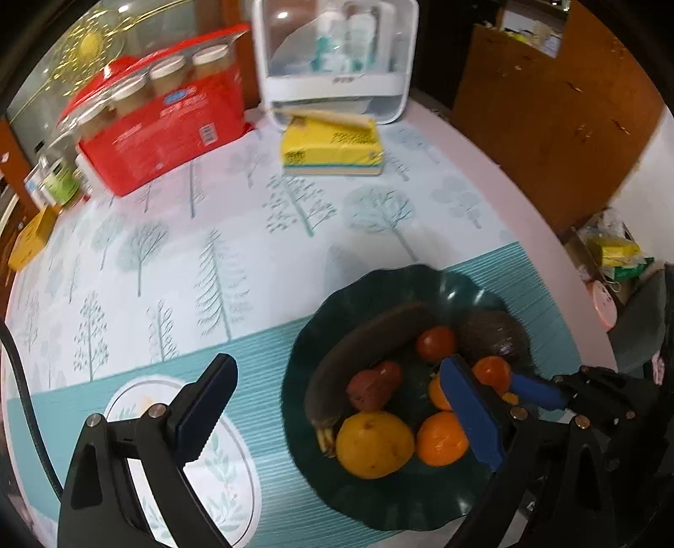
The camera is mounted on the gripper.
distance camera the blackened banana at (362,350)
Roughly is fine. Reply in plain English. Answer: Approximately 8 inches.
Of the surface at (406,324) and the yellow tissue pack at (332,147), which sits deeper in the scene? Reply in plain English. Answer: The yellow tissue pack at (332,147) is the more distant one.
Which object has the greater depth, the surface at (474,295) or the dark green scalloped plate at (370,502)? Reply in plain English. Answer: the surface at (474,295)
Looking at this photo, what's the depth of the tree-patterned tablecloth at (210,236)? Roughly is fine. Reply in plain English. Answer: That's 11 inches.
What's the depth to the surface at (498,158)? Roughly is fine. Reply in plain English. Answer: 56 inches.
